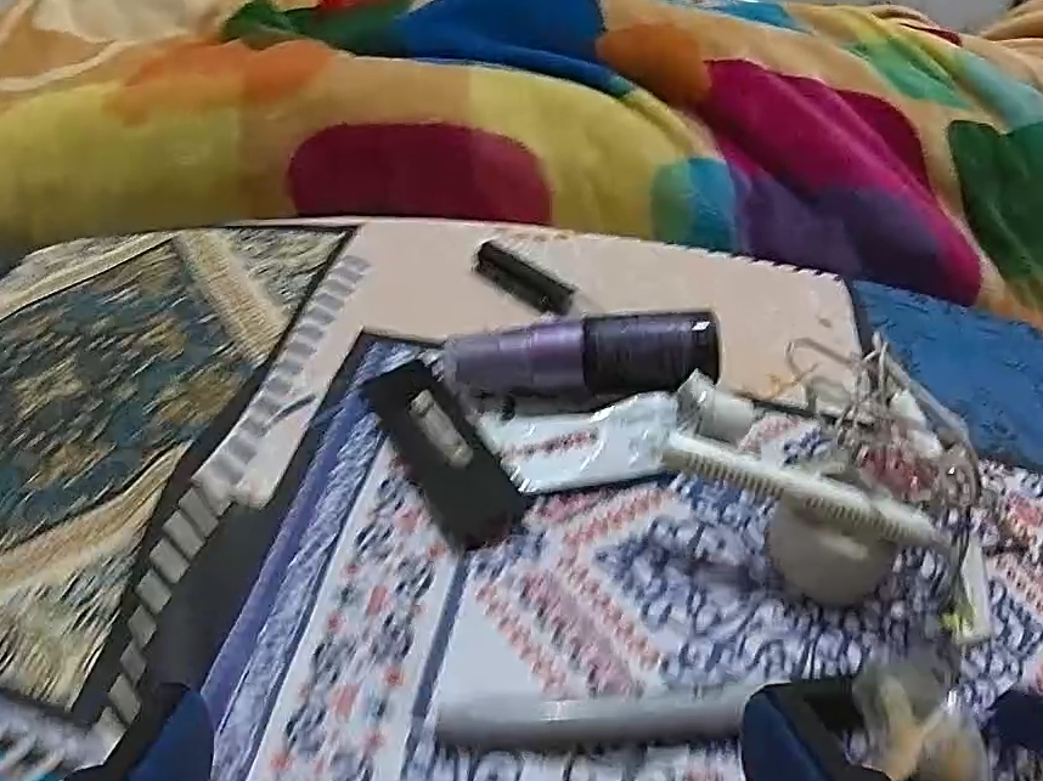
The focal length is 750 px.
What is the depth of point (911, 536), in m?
0.171
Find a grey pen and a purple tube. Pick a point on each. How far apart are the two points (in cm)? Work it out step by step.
Grey pen: at (489, 722), depth ≈ 16.9 cm
Purple tube: at (610, 355), depth ≈ 22.5 cm
Difference in the image plane ≈ 10.4 cm
Depth difference = 22.5 - 16.9 = 5.6 cm
Total distance = √(difference in the image plane² + depth difference²) = √(10.4² + 5.6²) = 11.8 cm
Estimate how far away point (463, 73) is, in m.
0.365
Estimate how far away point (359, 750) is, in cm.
16.5
